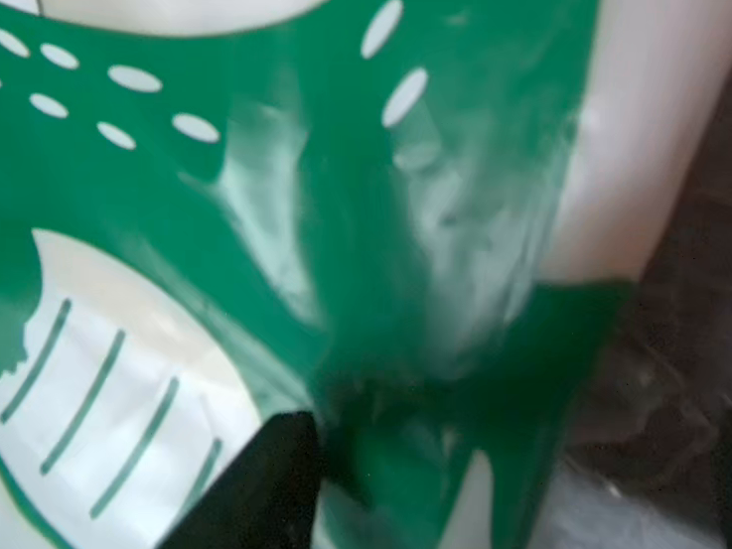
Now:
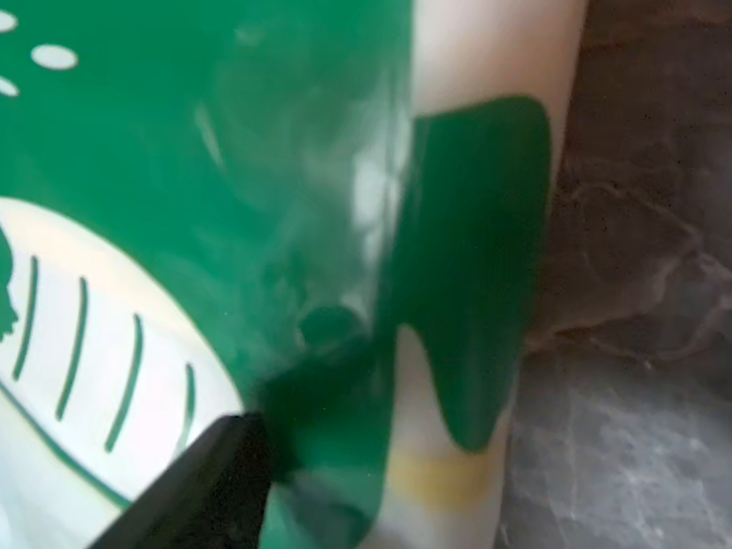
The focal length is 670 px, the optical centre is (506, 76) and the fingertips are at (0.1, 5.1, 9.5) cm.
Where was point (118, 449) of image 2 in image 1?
[105, 517]
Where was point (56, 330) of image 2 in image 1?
[68, 378]
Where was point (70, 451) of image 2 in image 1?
[40, 508]
